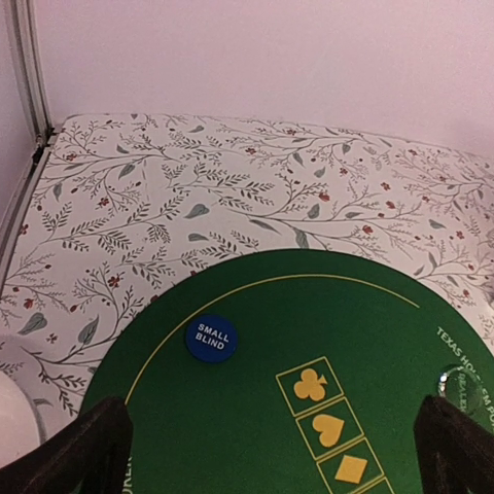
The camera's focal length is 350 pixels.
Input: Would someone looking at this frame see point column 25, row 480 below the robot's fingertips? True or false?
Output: True.
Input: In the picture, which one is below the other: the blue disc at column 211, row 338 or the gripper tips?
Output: The gripper tips.
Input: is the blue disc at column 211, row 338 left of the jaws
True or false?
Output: true
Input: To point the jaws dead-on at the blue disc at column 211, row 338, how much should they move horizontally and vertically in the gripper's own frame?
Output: 0.058 m left and 0.130 m down.
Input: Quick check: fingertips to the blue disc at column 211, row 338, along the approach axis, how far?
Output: Approx. 0.186 m.
